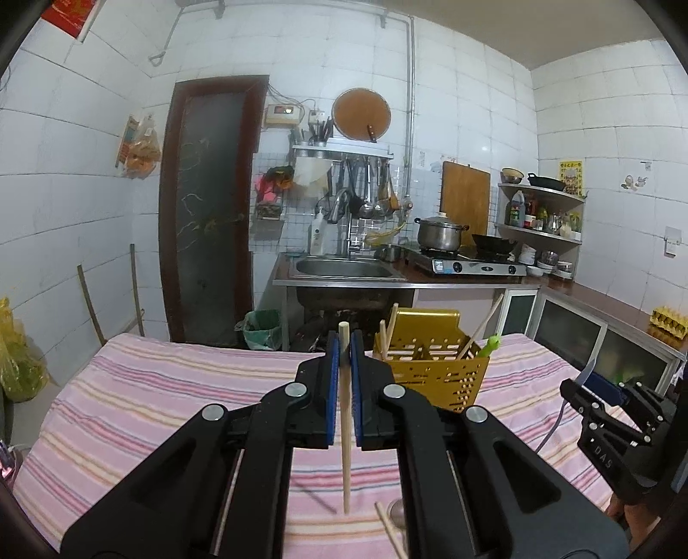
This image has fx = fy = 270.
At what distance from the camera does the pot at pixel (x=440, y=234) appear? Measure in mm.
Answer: 1297 mm
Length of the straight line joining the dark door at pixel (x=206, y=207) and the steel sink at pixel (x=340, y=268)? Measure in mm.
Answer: 922 mm
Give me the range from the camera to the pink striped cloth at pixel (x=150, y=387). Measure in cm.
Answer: 32.1 cm
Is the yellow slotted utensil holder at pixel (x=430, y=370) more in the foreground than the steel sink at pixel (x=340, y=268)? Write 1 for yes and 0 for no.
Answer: 1
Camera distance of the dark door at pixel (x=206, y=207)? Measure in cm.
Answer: 143.9 cm
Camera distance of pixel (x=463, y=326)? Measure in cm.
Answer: 133.2 cm
